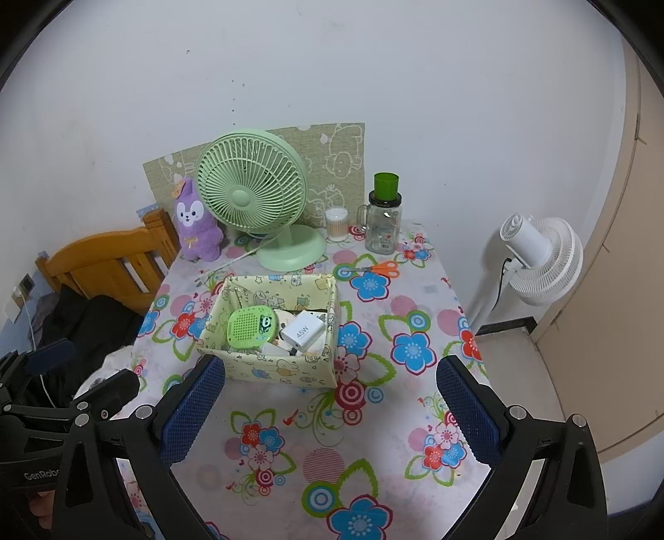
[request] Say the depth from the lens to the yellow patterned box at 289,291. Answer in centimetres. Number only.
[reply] 44.2
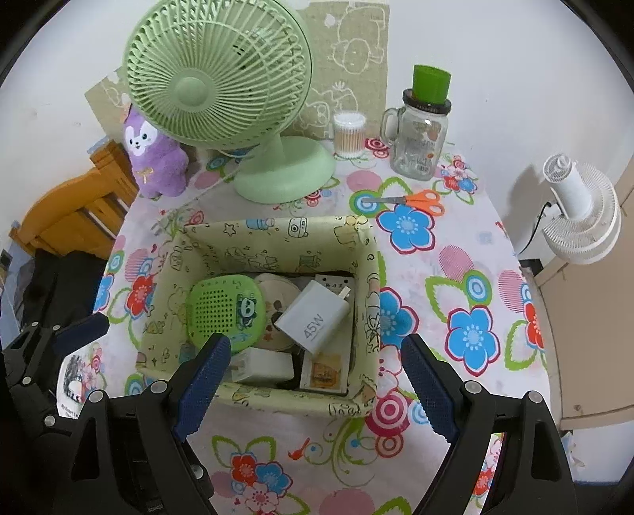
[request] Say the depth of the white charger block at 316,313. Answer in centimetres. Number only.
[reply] 21.5
